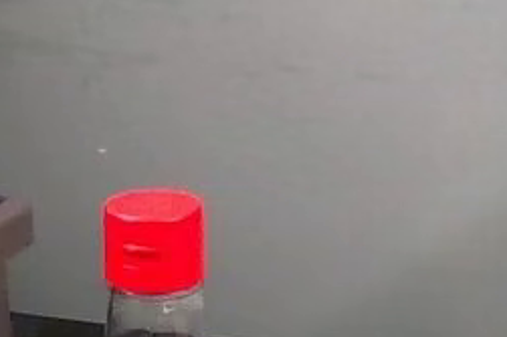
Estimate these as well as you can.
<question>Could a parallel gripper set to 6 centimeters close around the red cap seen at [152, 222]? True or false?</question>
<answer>True.</answer>
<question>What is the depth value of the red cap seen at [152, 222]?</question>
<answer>21.4 centimeters.</answer>
